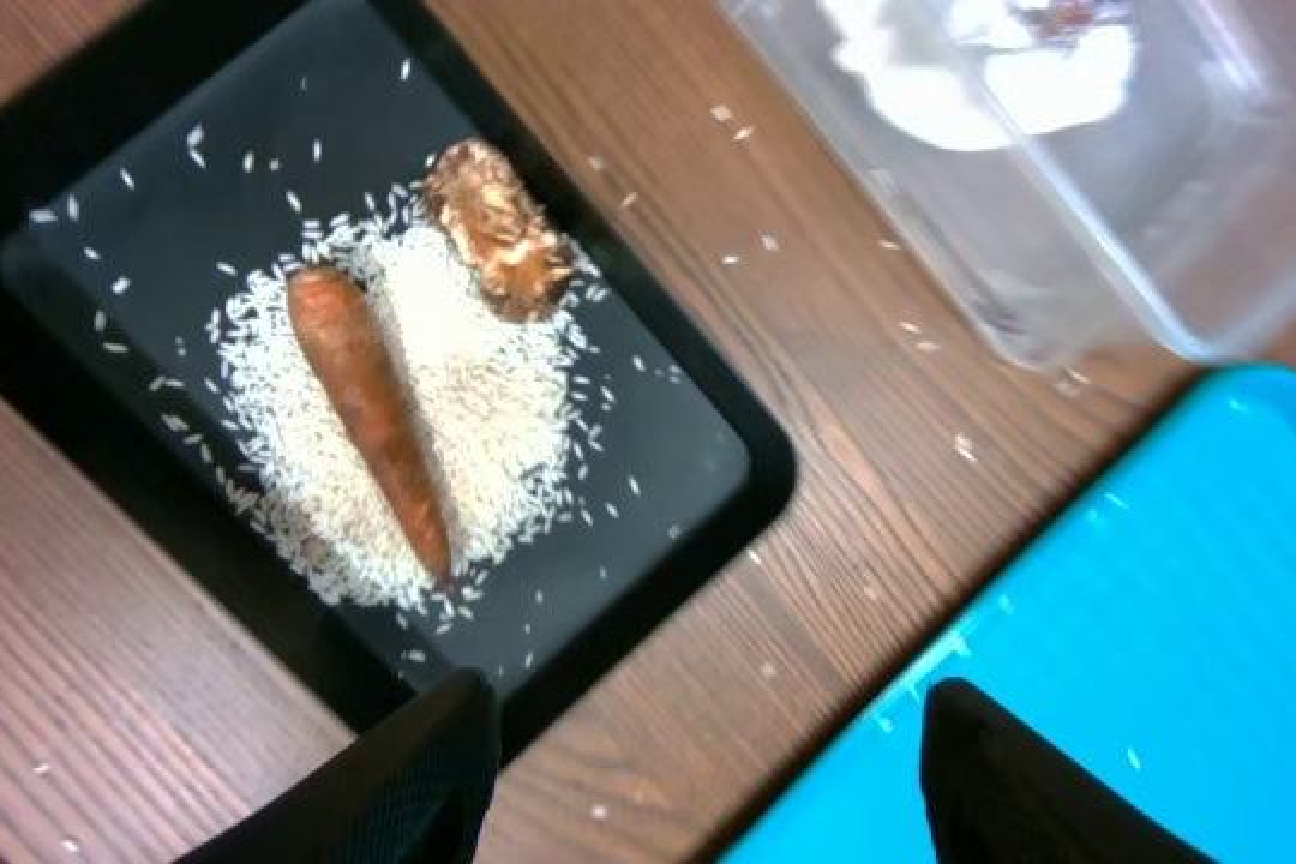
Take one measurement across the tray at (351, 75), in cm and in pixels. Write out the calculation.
Actual span ≈ 29.4 cm
Opposite edges: (81, 58), (620, 654)
Span in the image = sqrt((620 - 81)^2 + (654 - 58)^2) = 804 px
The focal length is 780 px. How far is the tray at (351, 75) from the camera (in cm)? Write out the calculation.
Distance = focal length * actual span / span in the image = 780 * 29.4 / 804 = 28.5 cm
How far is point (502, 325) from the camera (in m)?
0.306
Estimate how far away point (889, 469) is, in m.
0.343
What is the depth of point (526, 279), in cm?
29.1
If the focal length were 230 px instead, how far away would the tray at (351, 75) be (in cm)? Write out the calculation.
Distance = focal length * actual span / span in the image = 230 * 29.4 / 804 = 8.4 cm
